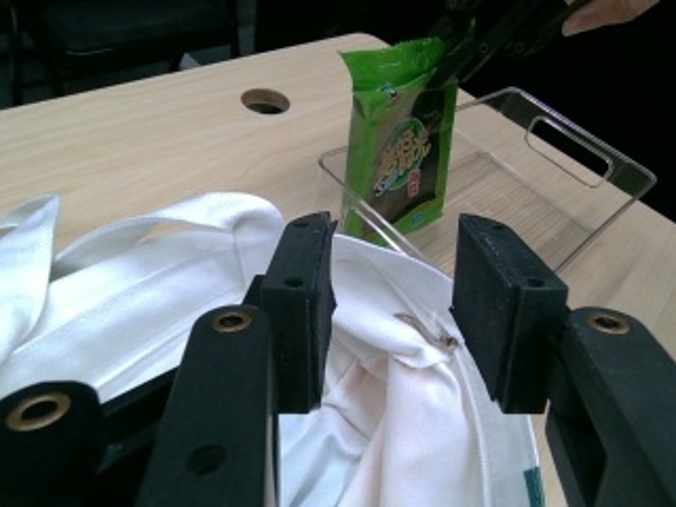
The depth at pixel (381,153) is 29.9 cm.
From the viewpoint of this photo, pixel (432,91) is 29.9 cm away.
Pixel (265,250) sits 21.4 cm from the camera.
In camera coordinates, pixel (34,315) has a depth of 18.6 cm.
Comparing how far pixel (560,254) and pixel (11,28) are from the camera, the nearer is pixel (560,254).
Seen from the camera, pixel (510,144) lies at a depth of 51.3 cm.
